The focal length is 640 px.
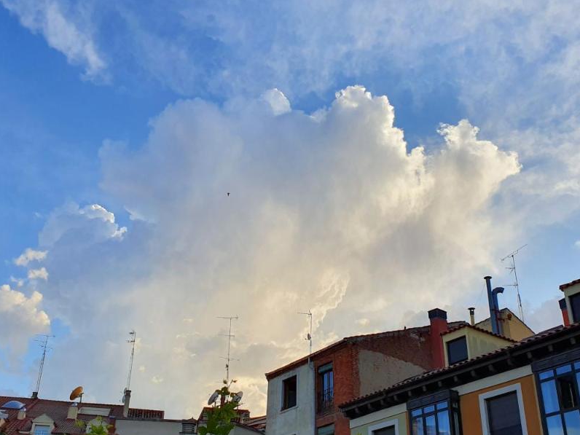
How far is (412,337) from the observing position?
111 feet

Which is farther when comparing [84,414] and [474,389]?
[84,414]

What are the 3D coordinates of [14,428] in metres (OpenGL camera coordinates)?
(-17.78, -13.64, -41.19)

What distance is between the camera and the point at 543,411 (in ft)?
66.9

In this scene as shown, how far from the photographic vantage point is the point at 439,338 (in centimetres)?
3289

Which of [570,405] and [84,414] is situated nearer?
[570,405]

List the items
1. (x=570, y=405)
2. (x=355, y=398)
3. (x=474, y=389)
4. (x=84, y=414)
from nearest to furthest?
(x=570, y=405) → (x=474, y=389) → (x=355, y=398) → (x=84, y=414)

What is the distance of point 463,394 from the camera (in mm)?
23640

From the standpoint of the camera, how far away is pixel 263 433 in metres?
37.4

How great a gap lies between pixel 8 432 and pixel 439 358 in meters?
27.0

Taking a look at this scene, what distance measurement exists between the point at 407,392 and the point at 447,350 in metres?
2.83

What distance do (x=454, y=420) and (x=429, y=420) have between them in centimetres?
116

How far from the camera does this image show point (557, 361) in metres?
20.6

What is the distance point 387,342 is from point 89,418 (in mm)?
26667

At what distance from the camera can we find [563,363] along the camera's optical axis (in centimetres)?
2036

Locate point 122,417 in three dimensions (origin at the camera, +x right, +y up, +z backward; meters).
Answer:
(-11.43, -13.66, -43.33)

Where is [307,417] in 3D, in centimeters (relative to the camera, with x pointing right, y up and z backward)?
(90, -1004, -3180)

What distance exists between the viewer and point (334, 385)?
31.2 meters

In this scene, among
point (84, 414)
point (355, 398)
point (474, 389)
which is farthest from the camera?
point (84, 414)

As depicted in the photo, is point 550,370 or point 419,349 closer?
point 550,370

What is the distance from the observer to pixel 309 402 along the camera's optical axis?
3227 cm

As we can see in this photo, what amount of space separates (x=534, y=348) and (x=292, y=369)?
16010 mm

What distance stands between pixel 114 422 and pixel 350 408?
20276mm
